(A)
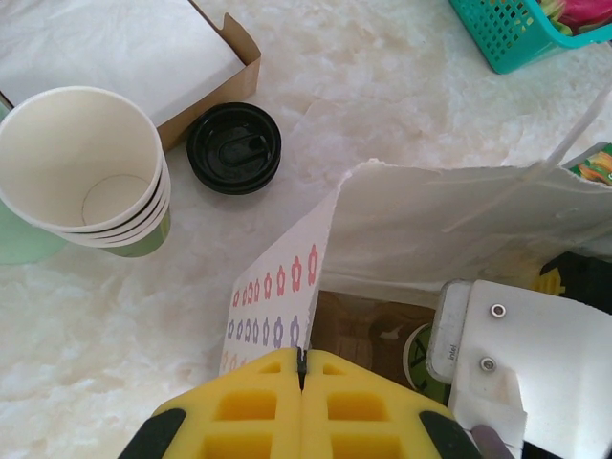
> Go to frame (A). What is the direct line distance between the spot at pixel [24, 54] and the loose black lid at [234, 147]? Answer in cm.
~20.8 cm
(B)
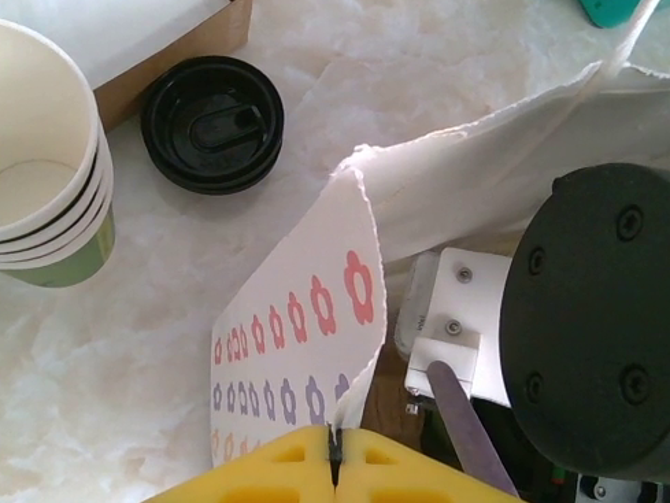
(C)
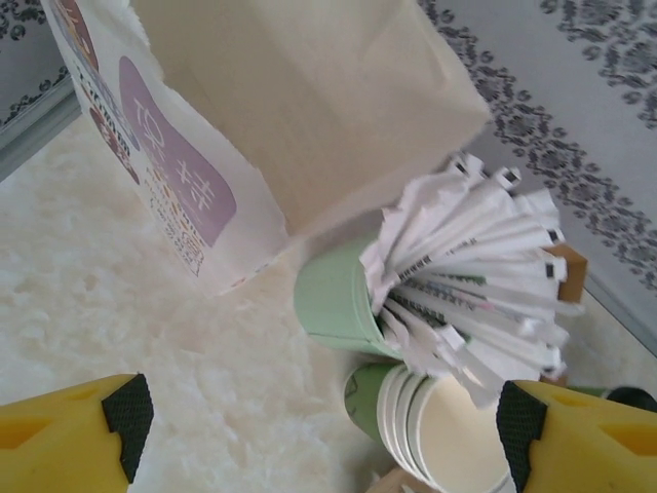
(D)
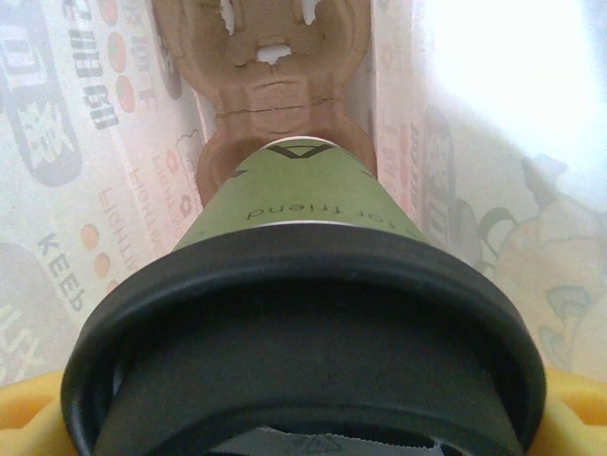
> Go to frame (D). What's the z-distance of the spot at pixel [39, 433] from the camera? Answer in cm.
Roughly 7.0 cm from the viewpoint.
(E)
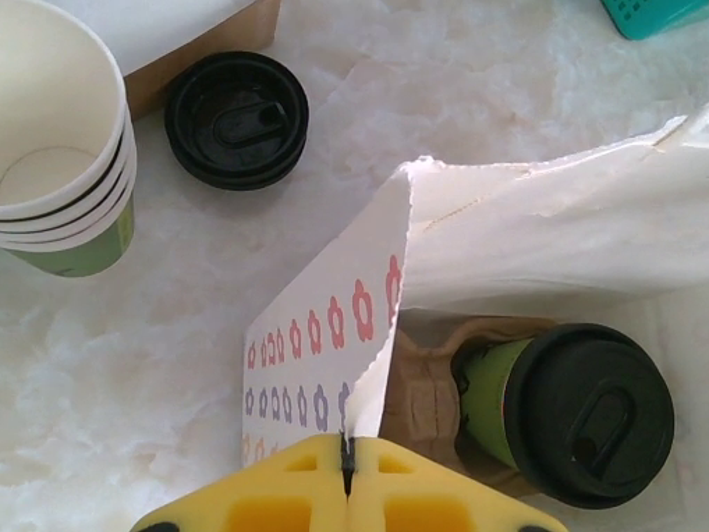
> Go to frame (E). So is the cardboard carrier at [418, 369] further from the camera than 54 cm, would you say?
No.
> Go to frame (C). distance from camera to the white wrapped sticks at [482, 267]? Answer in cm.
The camera is 29.5 cm from the white wrapped sticks at [482, 267].
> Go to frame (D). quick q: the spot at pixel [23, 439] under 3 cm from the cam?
No.
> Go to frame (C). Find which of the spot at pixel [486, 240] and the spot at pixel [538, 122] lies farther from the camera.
The spot at pixel [538, 122] is further.
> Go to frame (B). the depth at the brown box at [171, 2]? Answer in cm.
Its depth is about 36.3 cm.
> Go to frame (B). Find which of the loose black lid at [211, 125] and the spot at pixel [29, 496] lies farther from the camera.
That's the loose black lid at [211, 125].
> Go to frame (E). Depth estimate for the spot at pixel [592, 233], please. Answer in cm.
I'd estimate 19.5 cm.
